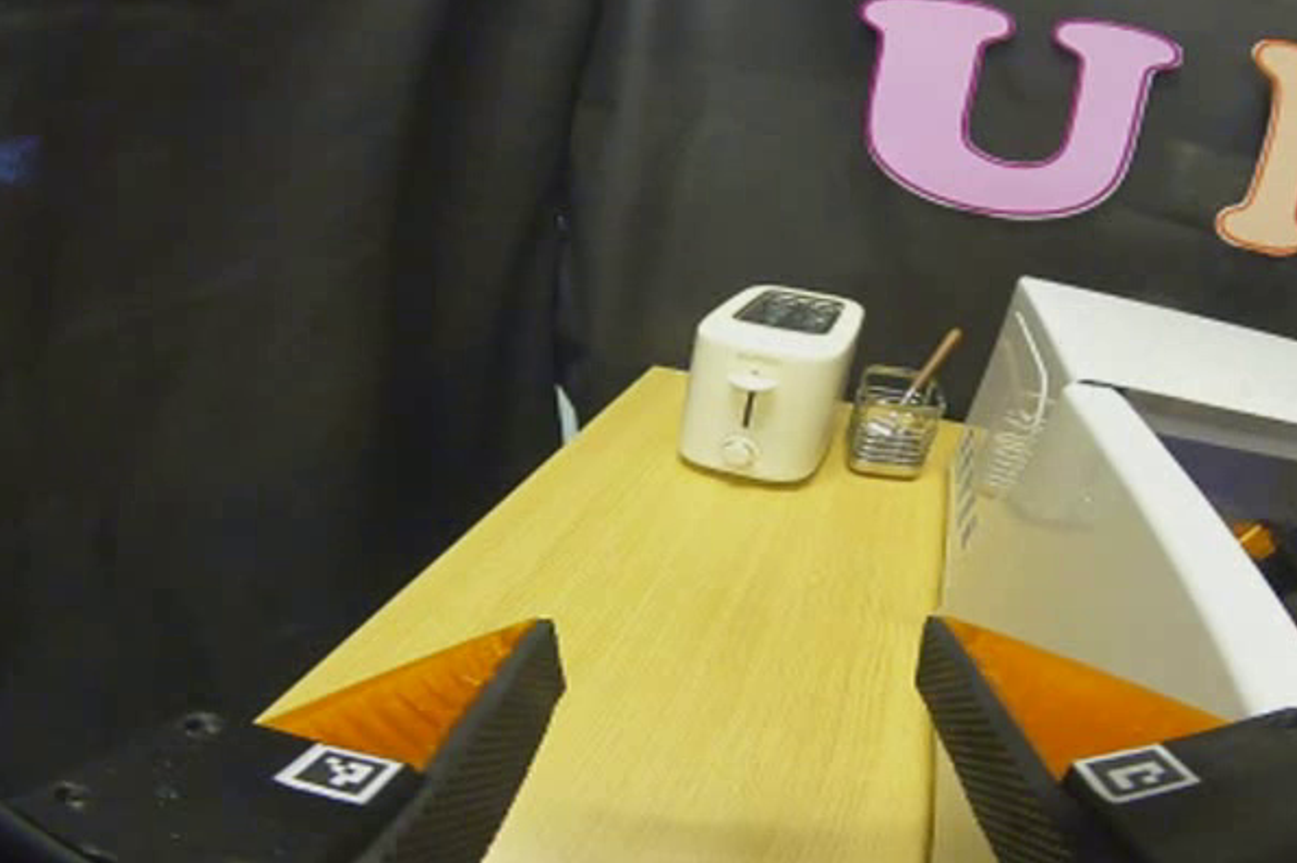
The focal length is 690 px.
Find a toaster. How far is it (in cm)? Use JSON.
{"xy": [770, 365], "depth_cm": 52.9}
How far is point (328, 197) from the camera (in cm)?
46.4
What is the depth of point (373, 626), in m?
0.330
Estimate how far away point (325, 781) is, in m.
0.062
